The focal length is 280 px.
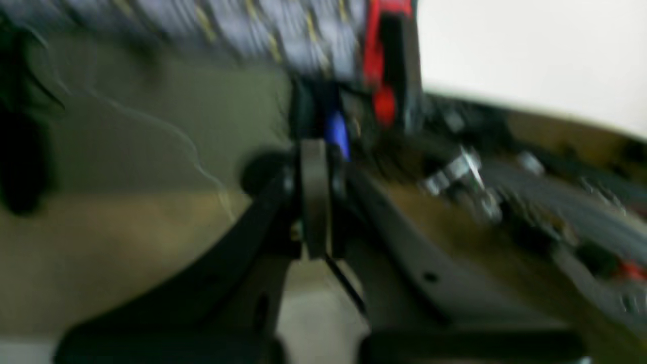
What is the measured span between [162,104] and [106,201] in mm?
336

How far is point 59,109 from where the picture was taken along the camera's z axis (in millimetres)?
666

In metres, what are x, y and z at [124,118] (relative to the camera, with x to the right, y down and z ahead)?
(-0.534, -0.171, 0.735)

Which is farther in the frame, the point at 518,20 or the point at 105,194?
the point at 105,194

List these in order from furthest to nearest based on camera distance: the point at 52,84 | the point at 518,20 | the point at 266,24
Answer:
the point at 52,84 > the point at 518,20 > the point at 266,24

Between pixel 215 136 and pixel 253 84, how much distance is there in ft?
0.66

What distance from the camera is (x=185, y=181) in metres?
0.89

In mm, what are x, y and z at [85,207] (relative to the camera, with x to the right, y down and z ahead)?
(-686, 72, 790)

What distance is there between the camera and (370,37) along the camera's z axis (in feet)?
0.59

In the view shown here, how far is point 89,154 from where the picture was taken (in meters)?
0.74

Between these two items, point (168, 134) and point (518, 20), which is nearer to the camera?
point (518, 20)

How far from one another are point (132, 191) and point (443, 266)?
97.5 centimetres

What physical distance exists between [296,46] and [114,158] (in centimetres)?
82.9

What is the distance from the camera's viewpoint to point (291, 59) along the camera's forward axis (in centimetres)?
16.7

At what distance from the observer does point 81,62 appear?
64.5cm

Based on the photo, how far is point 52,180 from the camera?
725 millimetres

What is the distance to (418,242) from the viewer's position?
0.218 ft

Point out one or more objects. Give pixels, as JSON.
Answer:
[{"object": "red clamp", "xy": [381, 60]}]
